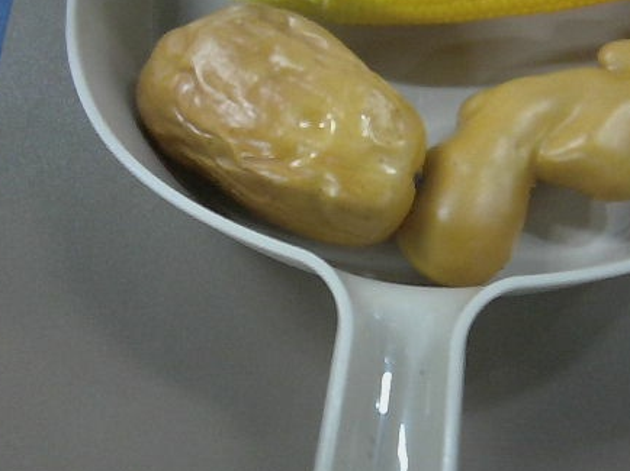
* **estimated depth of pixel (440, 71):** 23.7 centimeters
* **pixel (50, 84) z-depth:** 25.0 centimeters
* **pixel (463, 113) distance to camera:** 21.3 centimeters
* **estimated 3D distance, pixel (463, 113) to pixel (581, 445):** 11.2 centimeters
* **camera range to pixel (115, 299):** 22.9 centimeters
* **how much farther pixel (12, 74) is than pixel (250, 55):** 5.8 centimeters
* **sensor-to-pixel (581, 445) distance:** 20.5 centimeters
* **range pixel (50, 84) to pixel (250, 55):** 9.3 centimeters
